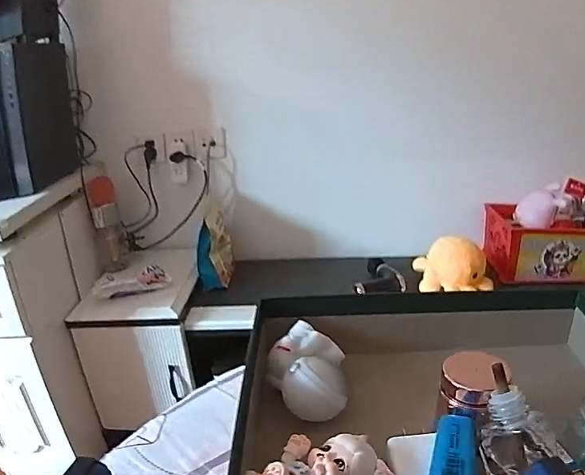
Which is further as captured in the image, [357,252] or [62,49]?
[357,252]

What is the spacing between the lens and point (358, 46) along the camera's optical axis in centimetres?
121.8

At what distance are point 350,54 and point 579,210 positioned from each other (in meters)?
0.770

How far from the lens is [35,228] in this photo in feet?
3.228

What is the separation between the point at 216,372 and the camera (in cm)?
113.0

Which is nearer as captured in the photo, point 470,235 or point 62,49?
point 62,49

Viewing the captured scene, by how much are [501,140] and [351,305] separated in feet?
3.596

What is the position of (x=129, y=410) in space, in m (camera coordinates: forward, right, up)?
(1.157, -0.421, -0.428)

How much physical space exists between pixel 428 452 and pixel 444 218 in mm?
1170

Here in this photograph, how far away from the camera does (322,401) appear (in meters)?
0.297

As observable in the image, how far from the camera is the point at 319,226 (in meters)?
1.377

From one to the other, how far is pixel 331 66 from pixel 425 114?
0.917ft

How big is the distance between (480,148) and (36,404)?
1.302m

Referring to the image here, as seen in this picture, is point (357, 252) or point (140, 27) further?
point (357, 252)

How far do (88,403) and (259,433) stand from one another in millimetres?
1034

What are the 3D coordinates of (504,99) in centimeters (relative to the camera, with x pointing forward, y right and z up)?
(124.1, 57.1, 39.7)

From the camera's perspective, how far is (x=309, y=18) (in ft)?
3.942

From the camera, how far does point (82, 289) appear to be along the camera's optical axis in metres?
1.160

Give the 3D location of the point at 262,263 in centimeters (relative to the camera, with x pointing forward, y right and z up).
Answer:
(138.6, -8.3, -7.2)

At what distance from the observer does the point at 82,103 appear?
4.199 ft

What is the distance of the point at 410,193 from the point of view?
4.379ft
